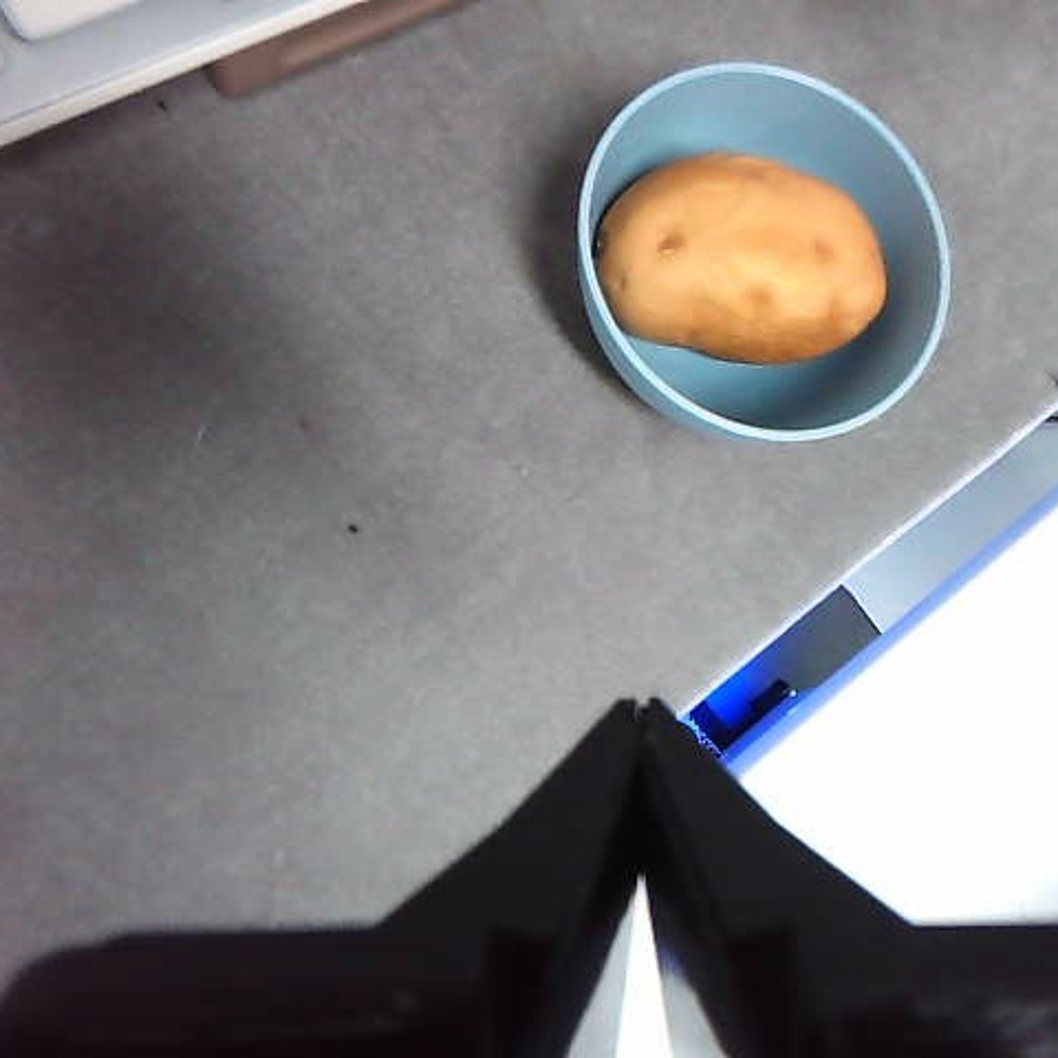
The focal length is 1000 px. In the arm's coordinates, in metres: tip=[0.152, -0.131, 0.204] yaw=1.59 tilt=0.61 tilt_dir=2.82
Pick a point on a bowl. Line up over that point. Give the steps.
Bowl: at (750, 109)
Going straight down, the gripper lands at: (499, 758)
Offset right in the picture: about 0.072 m
Offset up in the picture: about 0.204 m
Picture right, in the arm's axes = (cos(yaw), sin(yaw)) = (cos(1.59), sin(1.59)) = (-0.019, 1.000)
Picture up, in the arm's axes = (-sin(yaw), cos(yaw)) = (-1.000, -0.019)
Move = offset right * picture right + offset up * picture up = 0.072 * (-0.019, 1.000) + 0.204 * (-1.000, -0.019) = (-0.205, 0.068) m
New position = tip + move = (0.152, -0.131) + (-0.205, 0.068) = (-0.053, -0.063) m
Distance to move = sqrt((-0.205)^2 + 0.068^2) = 0.216 m
Lined up before moving (within 0.02 m)? 0.216 >= 0.02, so no
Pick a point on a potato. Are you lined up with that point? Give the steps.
Potato: at (732, 254)
Going straight down, the gripper lands at: (499, 758)
Offset right in the picture: about 0.061 m
Offset up in the picture: about 0.146 m
Picture right, in the arm's axes = (cos(yaw), sin(yaw)) = (cos(1.59), sin(1.59)) = (-0.019, 1.000)
Picture up, in the arm's axes = (-sin(yaw), cos(yaw)) = (-1.000, -0.019)
Move = offset right * picture right + offset up * picture up = 0.061 * (-0.019, 1.000) + 0.146 * (-1.000, -0.019) = (-0.147, 0.058) m
New position = tip + move = (0.152, -0.131) + (-0.147, 0.058) = (0.005, -0.073) m
Distance to move = sqrt((-0.147)^2 + 0.058^2) = 0.158 m
Lined up (within 0.02 m)? 0.158 >= 0.02, so no
